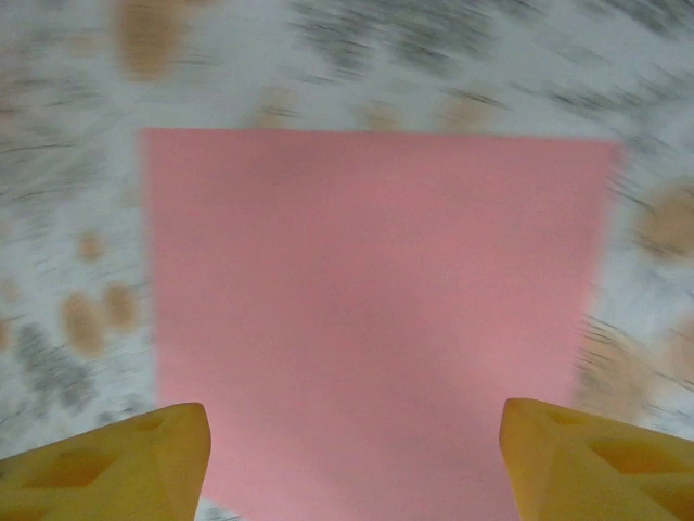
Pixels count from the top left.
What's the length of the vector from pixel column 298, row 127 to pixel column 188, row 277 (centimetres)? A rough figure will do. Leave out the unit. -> 9
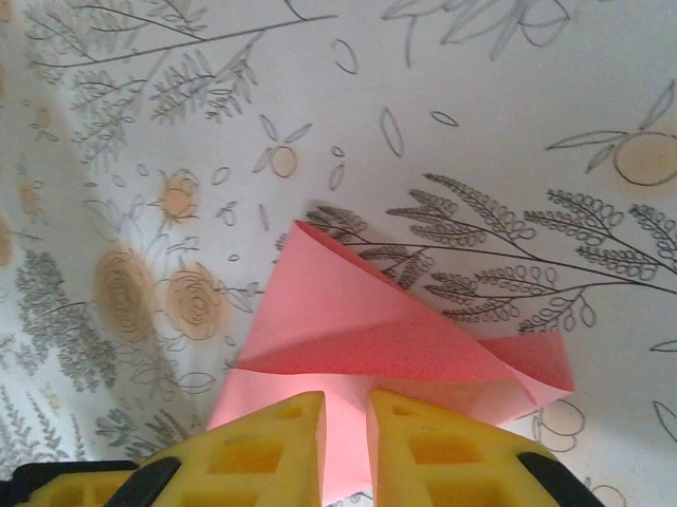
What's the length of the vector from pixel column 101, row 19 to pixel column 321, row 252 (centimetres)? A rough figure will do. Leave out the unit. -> 13
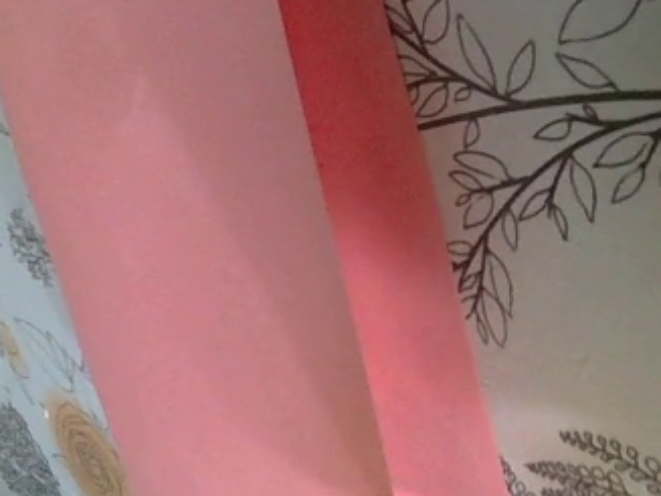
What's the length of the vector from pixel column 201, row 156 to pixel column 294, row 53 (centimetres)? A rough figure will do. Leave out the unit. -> 3
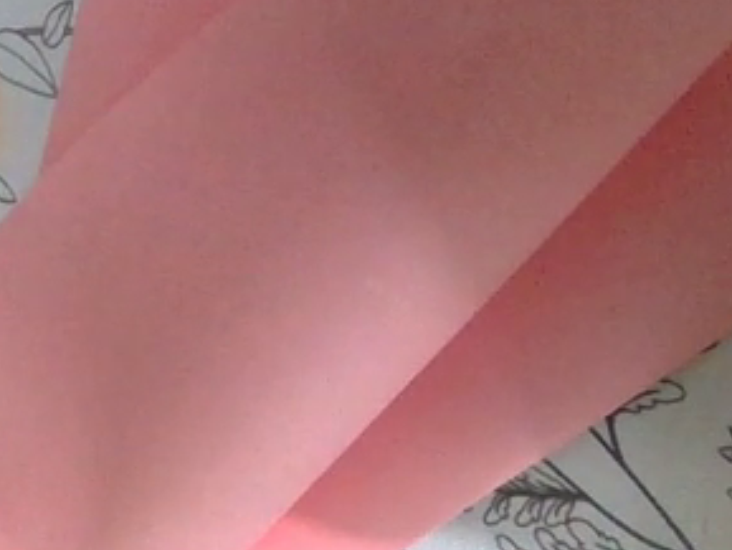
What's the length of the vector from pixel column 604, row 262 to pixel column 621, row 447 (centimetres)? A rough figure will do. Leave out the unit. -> 2
